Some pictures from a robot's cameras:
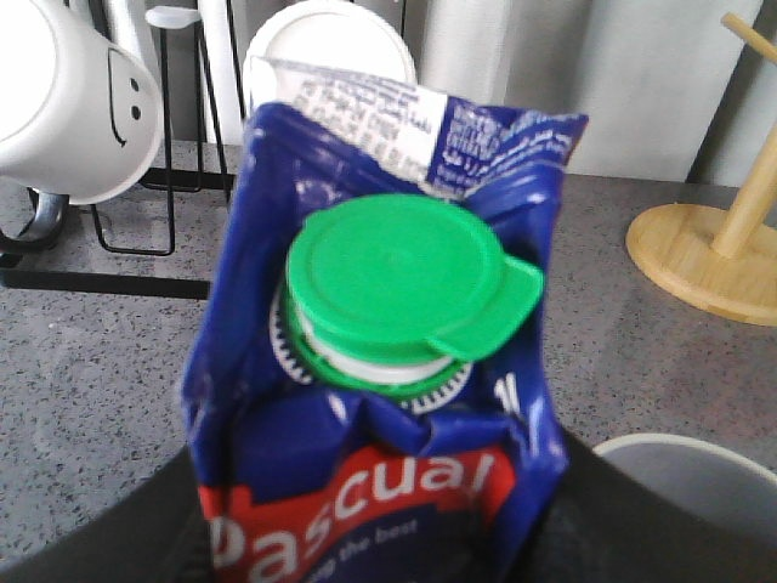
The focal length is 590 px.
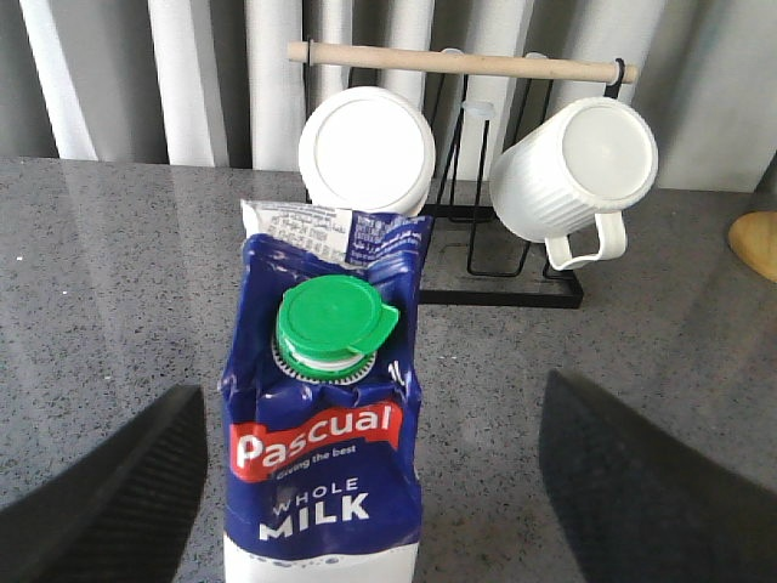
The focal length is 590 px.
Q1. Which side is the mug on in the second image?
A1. right

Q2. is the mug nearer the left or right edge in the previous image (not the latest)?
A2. left

